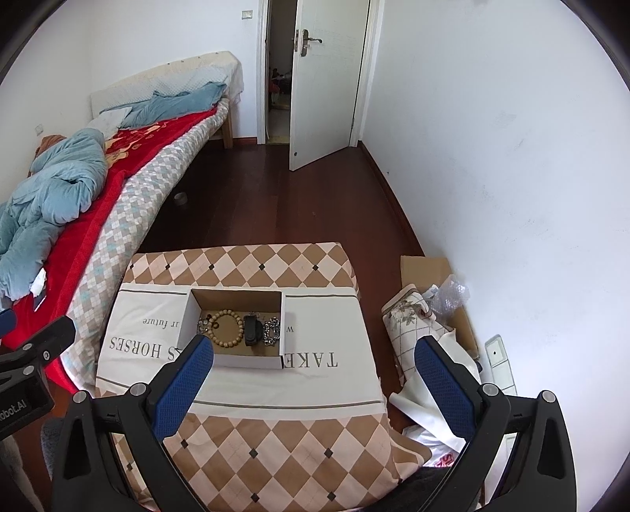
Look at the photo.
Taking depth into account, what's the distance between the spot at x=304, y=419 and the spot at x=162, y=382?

~34.6 cm

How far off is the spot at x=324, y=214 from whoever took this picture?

~139.4 cm

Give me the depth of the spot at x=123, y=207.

~62.1 cm

